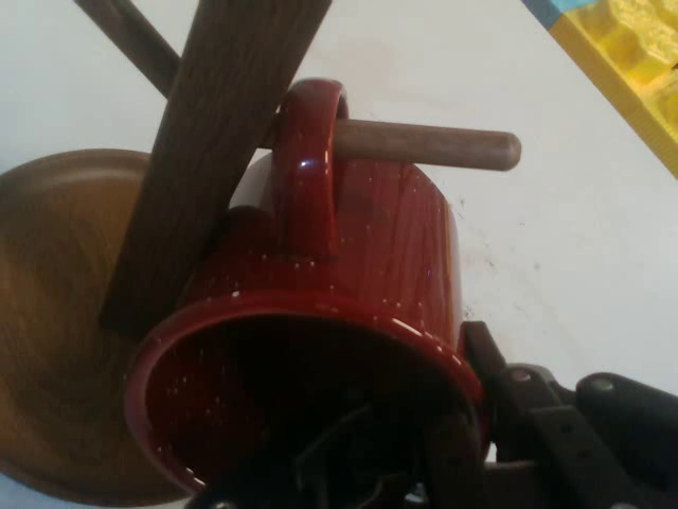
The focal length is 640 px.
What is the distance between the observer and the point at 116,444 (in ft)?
0.763

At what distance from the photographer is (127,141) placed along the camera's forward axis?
311 mm

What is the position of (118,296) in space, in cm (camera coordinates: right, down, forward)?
(-7.8, 1.5, 22.6)

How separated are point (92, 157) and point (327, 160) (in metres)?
0.157

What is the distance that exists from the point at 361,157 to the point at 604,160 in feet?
1.324

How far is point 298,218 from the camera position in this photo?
150mm

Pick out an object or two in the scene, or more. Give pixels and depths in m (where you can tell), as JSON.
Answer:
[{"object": "red speckled mug", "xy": [382, 255]}, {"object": "wooden mug tree", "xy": [212, 148], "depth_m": 0.158}, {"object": "low peg", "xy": [425, 144], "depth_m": 0.161}]

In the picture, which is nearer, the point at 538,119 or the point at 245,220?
the point at 245,220

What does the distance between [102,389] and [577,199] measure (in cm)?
35.6

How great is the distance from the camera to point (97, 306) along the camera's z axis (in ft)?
0.824

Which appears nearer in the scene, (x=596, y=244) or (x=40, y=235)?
(x=40, y=235)

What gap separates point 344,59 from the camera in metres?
0.424

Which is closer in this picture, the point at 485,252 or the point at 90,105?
the point at 90,105

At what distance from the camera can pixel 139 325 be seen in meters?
0.239

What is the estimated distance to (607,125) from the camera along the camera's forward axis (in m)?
0.542

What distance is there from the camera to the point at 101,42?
0.333m

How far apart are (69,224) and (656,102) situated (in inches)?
32.03

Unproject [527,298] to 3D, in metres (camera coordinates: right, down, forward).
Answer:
(0.113, 0.027, 0.387)
